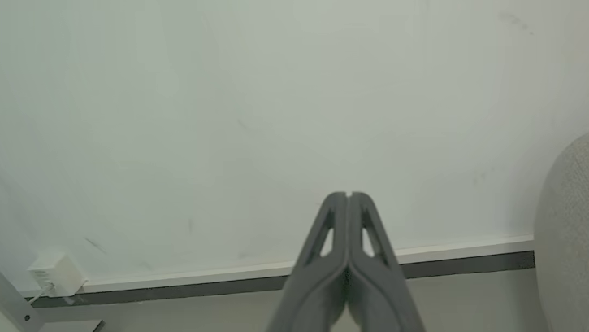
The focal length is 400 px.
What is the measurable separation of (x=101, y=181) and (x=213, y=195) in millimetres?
237

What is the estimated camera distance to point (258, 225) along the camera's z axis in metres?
0.79

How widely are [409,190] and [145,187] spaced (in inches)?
20.03

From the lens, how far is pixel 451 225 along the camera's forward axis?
66.9cm

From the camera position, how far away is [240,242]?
2.709 ft

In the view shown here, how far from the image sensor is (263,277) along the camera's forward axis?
85.1 cm

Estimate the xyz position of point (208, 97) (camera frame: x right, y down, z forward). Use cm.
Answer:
(-13.9, -11.2, 67.3)

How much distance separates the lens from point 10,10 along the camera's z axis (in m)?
0.70

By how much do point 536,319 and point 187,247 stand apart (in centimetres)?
68.7

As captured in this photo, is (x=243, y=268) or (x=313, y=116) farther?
(x=243, y=268)

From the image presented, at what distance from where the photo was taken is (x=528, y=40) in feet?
1.61

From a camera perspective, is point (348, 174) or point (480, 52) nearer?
point (480, 52)

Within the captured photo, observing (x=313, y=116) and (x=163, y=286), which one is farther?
(x=163, y=286)

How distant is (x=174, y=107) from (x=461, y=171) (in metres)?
0.49

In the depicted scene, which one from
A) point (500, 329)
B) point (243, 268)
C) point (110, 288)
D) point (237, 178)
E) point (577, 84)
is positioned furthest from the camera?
point (110, 288)

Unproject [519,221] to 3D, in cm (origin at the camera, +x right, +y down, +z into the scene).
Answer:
(38.4, 9.5, 62.7)

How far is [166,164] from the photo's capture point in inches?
30.39

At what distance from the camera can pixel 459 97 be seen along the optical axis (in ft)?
1.82

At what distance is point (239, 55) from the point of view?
0.62 m

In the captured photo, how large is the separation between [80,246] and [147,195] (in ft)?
0.90

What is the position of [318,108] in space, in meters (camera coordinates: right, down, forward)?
(0.037, -0.091, 0.628)

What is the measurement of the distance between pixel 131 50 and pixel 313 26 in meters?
0.30

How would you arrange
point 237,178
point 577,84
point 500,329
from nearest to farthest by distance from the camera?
1. point 577,84
2. point 500,329
3. point 237,178
